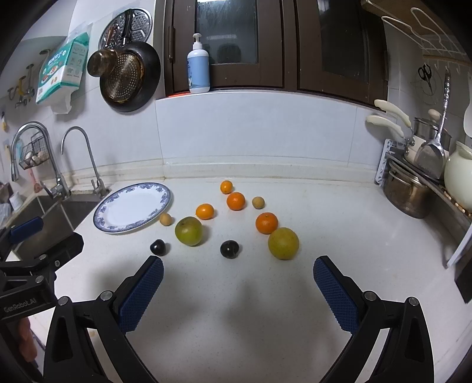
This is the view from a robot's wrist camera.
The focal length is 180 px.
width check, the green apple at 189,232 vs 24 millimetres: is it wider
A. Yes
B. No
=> A
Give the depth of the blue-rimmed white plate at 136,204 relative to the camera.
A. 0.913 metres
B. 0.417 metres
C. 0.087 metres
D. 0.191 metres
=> B
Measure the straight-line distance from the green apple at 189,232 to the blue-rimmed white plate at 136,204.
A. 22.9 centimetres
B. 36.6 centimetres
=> A
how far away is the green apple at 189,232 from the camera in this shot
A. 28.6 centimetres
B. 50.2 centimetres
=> A
